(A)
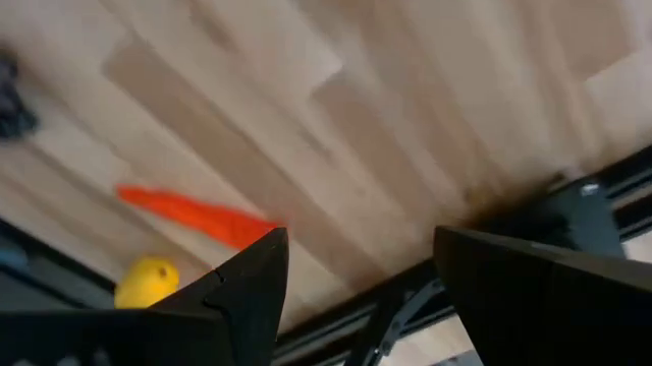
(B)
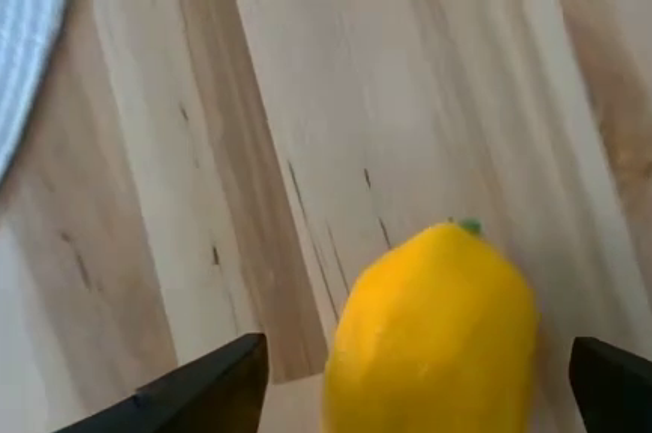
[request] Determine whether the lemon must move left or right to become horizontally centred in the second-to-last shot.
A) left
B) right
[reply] B
